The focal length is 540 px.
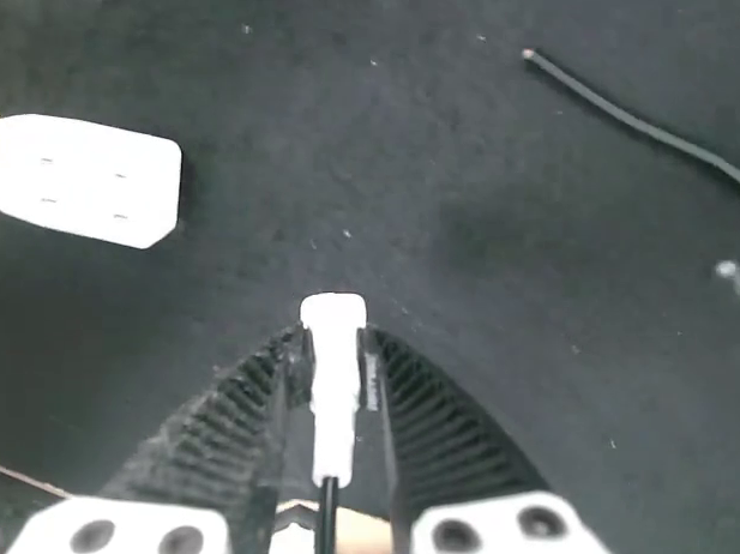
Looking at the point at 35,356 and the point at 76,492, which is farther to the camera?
the point at 76,492

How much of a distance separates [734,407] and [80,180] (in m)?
0.229

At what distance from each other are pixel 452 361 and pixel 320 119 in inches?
3.71

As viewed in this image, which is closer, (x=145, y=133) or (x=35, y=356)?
(x=145, y=133)

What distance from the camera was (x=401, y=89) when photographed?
15.6 cm

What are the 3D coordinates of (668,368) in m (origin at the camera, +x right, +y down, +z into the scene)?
(0.103, 0.032, 0.191)

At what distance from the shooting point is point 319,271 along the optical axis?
0.594 feet

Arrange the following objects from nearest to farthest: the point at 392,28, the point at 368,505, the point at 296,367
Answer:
the point at 296,367
the point at 392,28
the point at 368,505

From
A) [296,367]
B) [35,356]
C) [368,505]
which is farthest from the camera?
[368,505]

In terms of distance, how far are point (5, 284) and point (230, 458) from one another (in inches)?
5.71

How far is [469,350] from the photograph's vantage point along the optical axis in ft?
0.627

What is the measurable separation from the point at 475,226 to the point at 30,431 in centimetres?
18.8

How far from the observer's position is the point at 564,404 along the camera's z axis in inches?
7.83

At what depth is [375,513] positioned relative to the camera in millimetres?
225

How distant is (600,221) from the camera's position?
0.170 metres

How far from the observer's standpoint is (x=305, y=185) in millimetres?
169

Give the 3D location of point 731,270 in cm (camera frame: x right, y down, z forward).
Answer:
(11.5, -0.2, 17.5)

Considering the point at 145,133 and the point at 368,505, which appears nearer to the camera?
the point at 145,133

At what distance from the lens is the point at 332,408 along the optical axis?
0.123 m

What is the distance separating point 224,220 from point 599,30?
122 mm

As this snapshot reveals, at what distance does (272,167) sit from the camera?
0.548 ft

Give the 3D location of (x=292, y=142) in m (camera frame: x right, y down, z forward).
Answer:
(-0.024, -0.041, 0.164)

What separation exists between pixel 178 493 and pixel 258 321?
111 millimetres
